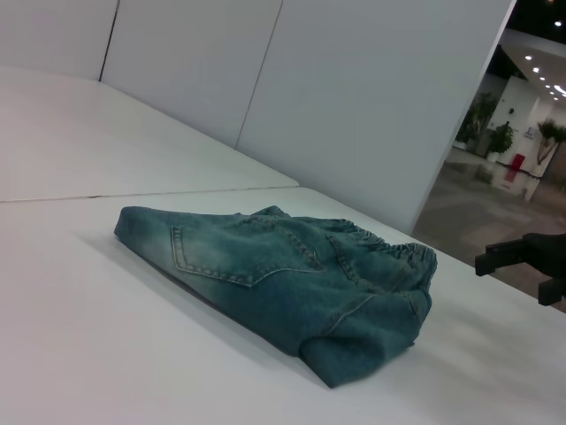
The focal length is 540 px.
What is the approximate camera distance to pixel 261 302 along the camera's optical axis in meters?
0.420

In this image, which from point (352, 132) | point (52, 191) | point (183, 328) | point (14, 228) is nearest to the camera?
point (183, 328)

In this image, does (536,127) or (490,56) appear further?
(536,127)

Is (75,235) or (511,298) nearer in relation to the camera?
(75,235)

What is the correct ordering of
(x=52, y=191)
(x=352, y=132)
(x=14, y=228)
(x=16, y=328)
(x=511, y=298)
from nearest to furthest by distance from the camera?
(x=16, y=328), (x=14, y=228), (x=52, y=191), (x=511, y=298), (x=352, y=132)

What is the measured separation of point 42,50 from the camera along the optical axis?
1118 mm

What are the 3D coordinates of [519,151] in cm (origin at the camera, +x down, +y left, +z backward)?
(-55.6, -212.2, -476.2)

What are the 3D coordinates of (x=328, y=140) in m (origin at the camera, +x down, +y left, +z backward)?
(-0.139, -0.095, -0.995)

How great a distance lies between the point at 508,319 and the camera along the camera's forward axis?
669 mm

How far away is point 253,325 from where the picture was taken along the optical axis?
1.400 feet

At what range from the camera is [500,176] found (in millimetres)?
4829

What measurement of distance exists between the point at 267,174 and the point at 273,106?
158 mm

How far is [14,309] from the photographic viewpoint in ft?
1.163

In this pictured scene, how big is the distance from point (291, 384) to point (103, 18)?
1.064 metres

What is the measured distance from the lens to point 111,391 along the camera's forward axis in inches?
12.34

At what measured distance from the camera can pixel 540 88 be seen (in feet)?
15.196

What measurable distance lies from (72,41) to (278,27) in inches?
18.09

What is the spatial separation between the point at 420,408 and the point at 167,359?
0.193m

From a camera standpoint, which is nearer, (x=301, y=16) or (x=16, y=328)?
(x=16, y=328)

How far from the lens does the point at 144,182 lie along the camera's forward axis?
691 millimetres

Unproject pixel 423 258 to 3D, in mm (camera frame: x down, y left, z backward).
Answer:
(45, -152, -564)

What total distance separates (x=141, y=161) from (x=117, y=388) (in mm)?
502

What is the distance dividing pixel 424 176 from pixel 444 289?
27.2 cm
